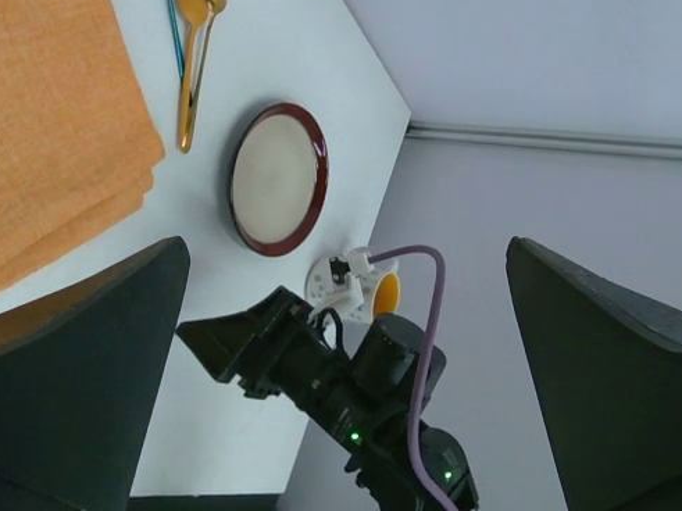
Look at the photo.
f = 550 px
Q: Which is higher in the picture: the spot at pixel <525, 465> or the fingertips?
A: The fingertips.
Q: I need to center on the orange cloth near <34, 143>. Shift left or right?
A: Left.
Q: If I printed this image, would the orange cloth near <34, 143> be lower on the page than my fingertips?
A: No.
